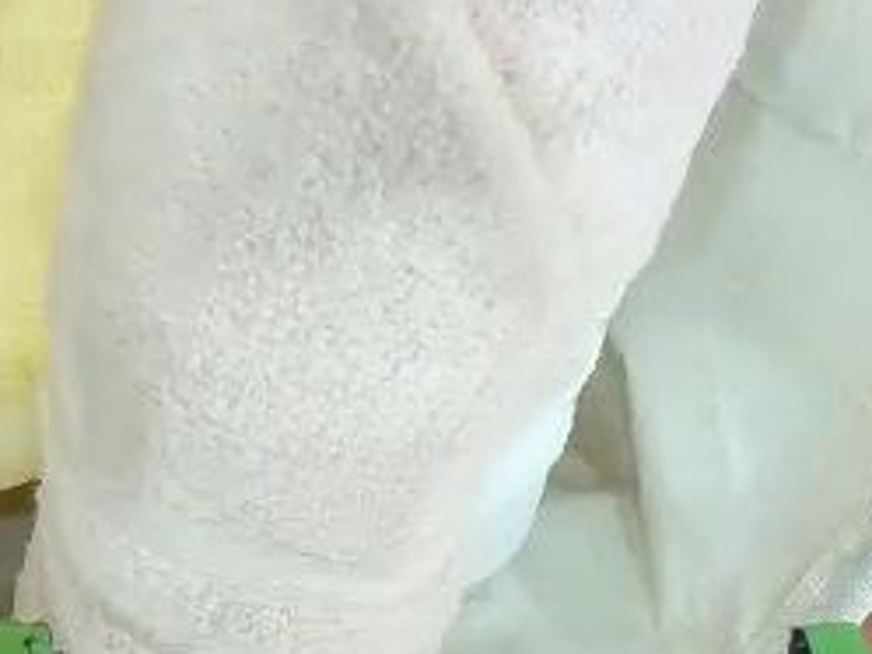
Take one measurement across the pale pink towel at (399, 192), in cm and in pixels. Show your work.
True size ~ 6.9 cm
Edge pixels: (95, 55), (622, 292)
Size in the image = sqrt((622 - 95)**2 + (292 - 55)**2) = 578 px
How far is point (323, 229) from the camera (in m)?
0.135
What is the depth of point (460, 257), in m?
0.138
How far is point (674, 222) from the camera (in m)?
0.284
